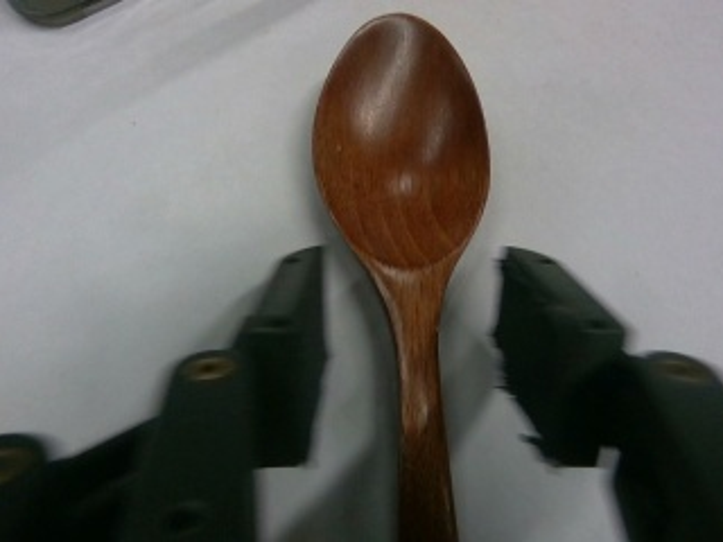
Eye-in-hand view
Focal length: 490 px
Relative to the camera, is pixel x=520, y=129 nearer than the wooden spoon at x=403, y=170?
no

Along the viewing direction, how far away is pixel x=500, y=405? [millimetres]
Its depth is about 109 millimetres.

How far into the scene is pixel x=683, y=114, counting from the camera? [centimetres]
It's roughly 14.4 centimetres from the lens.

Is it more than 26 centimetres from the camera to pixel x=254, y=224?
no

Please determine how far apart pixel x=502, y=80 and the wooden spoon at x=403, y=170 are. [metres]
Somewhere around 0.065 metres.

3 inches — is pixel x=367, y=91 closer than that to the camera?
no

